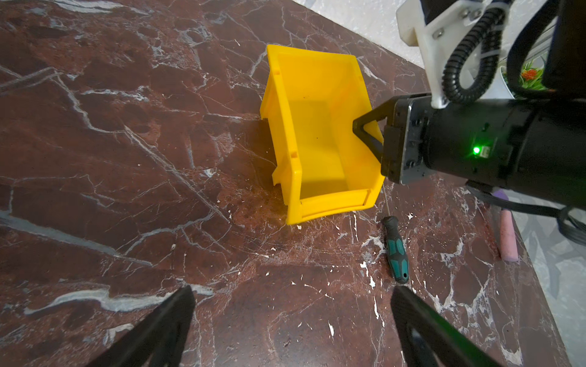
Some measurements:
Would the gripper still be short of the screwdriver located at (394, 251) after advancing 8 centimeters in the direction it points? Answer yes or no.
Yes
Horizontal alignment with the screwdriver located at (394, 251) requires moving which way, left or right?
Right
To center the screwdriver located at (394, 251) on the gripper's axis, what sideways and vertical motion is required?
14.7 centimeters to the right and 12.6 centimeters down
